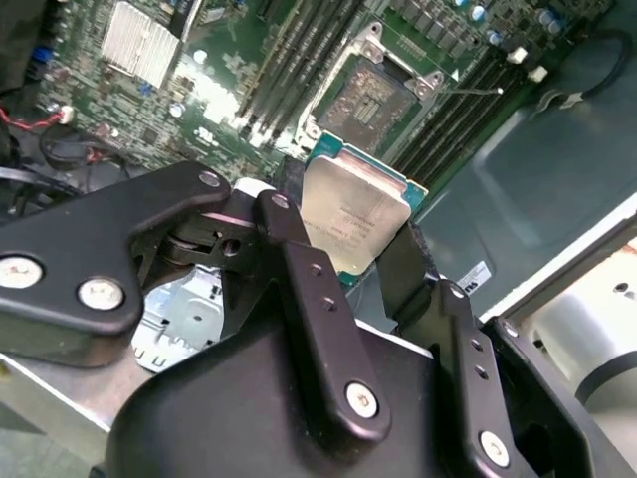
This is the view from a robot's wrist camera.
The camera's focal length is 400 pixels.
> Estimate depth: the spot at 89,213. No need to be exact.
Around 3 in.
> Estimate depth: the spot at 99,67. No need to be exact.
Around 11 in.
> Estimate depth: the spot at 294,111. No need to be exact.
Around 12 in.
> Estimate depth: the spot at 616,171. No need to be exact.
Around 7 in.
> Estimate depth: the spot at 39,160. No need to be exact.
Around 13 in.
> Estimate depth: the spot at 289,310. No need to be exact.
Around 3 in.
